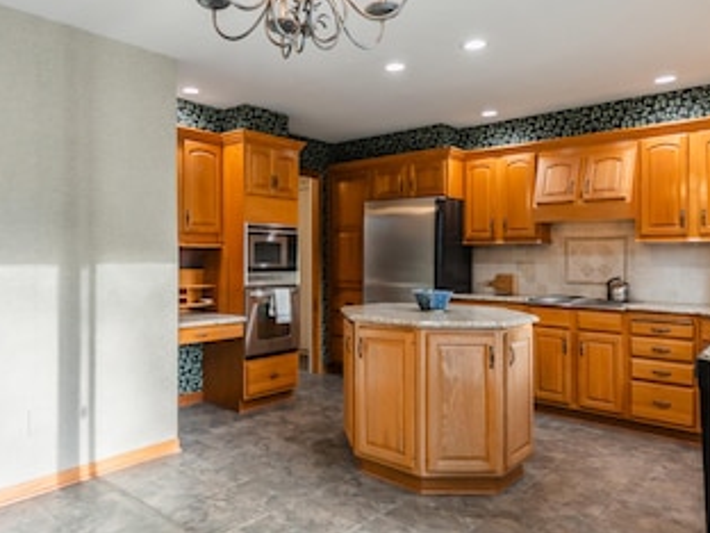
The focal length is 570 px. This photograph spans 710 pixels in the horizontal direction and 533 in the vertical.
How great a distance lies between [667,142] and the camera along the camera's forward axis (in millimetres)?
4839

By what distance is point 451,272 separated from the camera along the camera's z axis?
18.6 feet

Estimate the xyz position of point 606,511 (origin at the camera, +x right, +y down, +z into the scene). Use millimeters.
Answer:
(1241, 1249, 3056)

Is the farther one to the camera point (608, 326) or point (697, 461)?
point (608, 326)

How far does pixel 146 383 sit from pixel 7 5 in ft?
7.42

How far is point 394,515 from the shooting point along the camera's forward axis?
285 cm

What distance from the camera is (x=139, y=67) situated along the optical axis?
3.41 m

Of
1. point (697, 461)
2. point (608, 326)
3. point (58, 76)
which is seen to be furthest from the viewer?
point (608, 326)

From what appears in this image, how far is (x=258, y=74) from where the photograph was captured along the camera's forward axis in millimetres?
4085

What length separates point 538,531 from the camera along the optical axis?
2774mm

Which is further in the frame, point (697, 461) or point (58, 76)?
point (697, 461)

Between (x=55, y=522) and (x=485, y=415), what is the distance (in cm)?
226

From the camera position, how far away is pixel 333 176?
6.47 meters

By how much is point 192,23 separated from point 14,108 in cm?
108

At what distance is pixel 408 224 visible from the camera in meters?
5.65

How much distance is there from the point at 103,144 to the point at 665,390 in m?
4.20

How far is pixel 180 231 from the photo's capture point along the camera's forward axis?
178 inches

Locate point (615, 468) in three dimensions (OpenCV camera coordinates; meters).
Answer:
(1.56, 1.25, 3.73)

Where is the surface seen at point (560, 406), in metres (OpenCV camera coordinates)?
(1.63, 1.15, 4.90)

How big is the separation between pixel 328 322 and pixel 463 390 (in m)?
3.45

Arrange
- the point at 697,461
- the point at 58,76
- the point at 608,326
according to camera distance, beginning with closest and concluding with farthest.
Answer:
the point at 58,76
the point at 697,461
the point at 608,326

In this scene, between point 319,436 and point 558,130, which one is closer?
point 319,436

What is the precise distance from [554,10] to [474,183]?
2.55 meters
